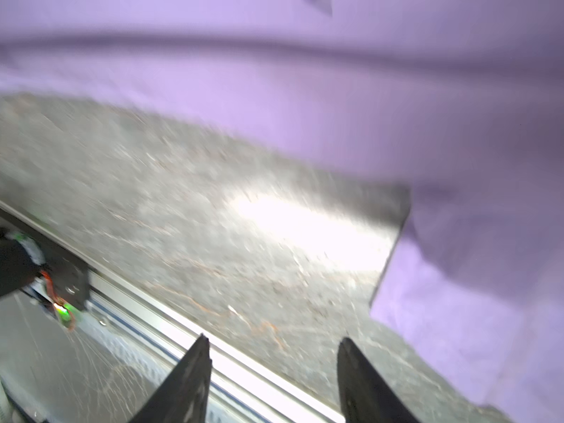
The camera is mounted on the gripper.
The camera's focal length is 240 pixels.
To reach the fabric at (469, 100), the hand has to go right.
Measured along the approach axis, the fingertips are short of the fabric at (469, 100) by 2.3 inches.
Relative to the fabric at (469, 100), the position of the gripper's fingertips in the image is lower.
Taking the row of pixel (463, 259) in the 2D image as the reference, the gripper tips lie below it.
